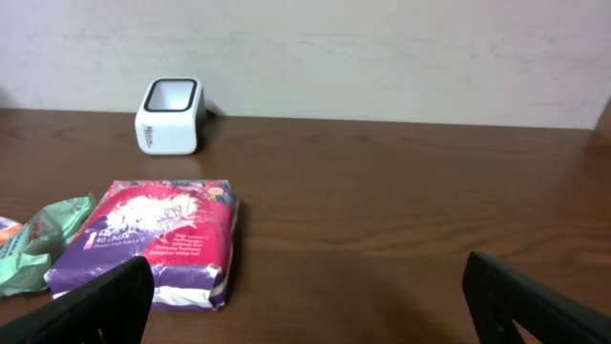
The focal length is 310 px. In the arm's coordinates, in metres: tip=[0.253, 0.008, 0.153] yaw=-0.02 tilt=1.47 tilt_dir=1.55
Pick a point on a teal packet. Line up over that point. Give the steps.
Teal packet: pixel (31, 251)
Going straight down, the gripper lands: below the picture
Offset right in the picture ≈ -0.222 m
Offset up in the picture ≈ 0.117 m
Picture right, in the arm's axes = (cos(yaw), sin(yaw)) = (cos(-0.02), sin(-0.02)) = (1.000, -0.020)
Picture up, in the arm's axes = (-sin(yaw), cos(yaw)) = (0.020, 1.000)
Move = offset right × picture right + offset up × picture up = -0.222 × (1.000, -0.020) + 0.117 × (0.020, 1.000) = (-0.220, 0.121) m
Goal = tip + move = (0.253, 0.008) + (-0.220, 0.121) = (0.033, 0.129) m
Distance to move = √((-0.220)² + 0.121²) = 0.251 m
Lined up before the move (within 0.02 m)? 0.251 ≥ 0.02, so no
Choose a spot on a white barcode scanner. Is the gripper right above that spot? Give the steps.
White barcode scanner: pixel (170, 114)
Going straight down, the gripper lands: below the picture
Offset right in the picture ≈ -0.196 m
Offset up in the picture ≈ 0.365 m
Picture right, in the arm's axes = (cos(yaw), sin(yaw)) = (cos(-0.02), sin(-0.02)) = (1.000, -0.020)
Picture up, in the arm's axes = (-sin(yaw), cos(yaw)) = (0.020, 1.000)
Move = offset right × picture right + offset up × picture up = -0.196 × (1.000, -0.020) + 0.365 × (0.020, 1.000) = (-0.189, 0.369) m
Goal = tip + move = (0.253, 0.008) + (-0.189, 0.369) = (0.064, 0.377) m
Distance to move = √((-0.189)² + 0.369²) = 0.415 m
Lined up (within 0.02 m)? 0.415 ≥ 0.02, so no
